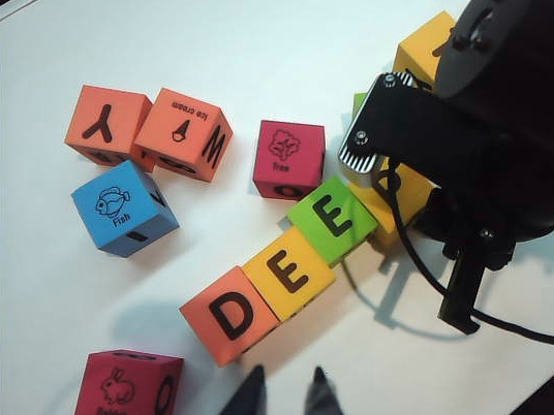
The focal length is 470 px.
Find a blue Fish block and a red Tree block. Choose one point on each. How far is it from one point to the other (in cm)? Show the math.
Blue Fish block: at (124, 208), depth ≈ 34.9 cm
Red Tree block: at (289, 158), depth ≈ 36.0 cm
Offset in the image plane ≈ 12.7 cm
Depth offset = 36.0 − 34.9 = 1.1 cm
Straight-line distance = √(offset in the image plane² + depth offset²) = √(12.7² + 1.1²) = 12.7 cm
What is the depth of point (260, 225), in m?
0.398
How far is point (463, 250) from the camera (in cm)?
26.6
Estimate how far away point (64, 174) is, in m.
0.409
